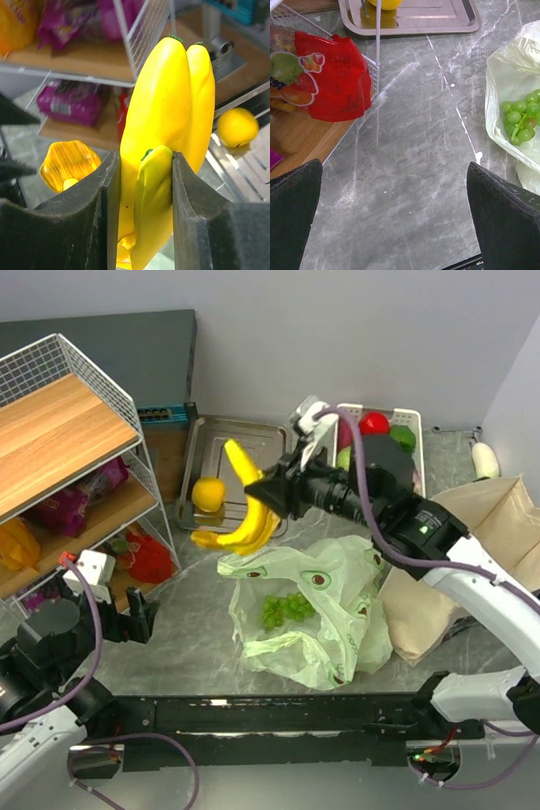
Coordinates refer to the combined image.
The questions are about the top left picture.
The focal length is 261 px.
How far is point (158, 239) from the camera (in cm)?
13.8
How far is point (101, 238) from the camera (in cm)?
7.6
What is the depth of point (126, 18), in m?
0.35
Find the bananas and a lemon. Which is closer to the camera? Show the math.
Bananas: pixel (170, 114), depth ≈ 13.2 cm
Lemon: pixel (237, 126), depth ≈ 49.3 cm
Comparison: 13.2 < 49.3
Closer: bananas
